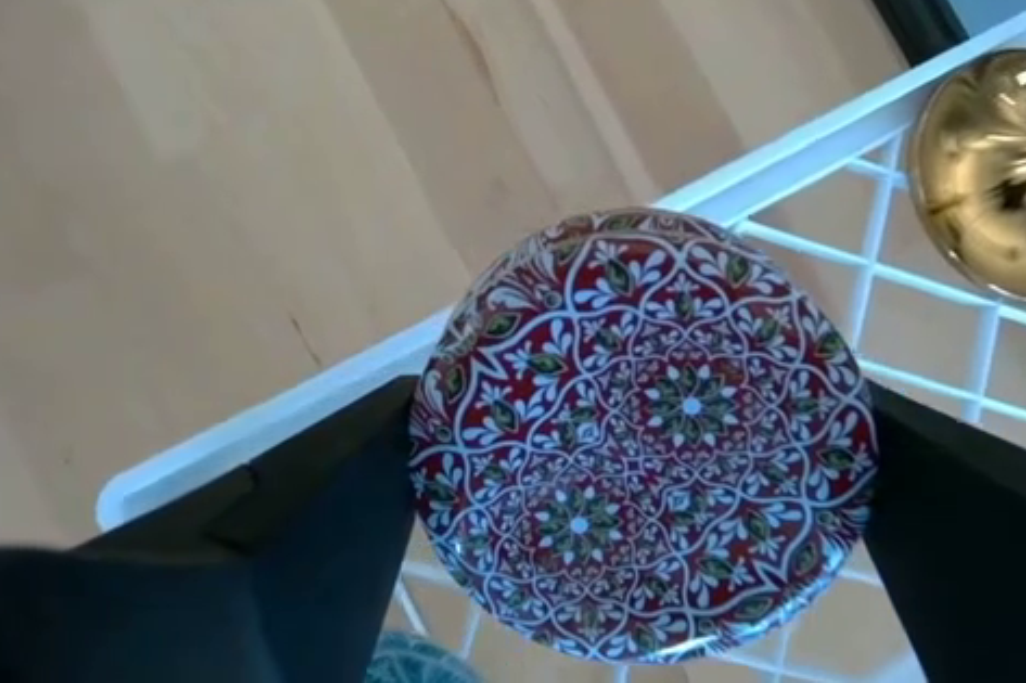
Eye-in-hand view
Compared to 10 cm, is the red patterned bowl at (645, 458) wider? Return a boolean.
false

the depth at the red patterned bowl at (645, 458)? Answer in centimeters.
8.8 cm

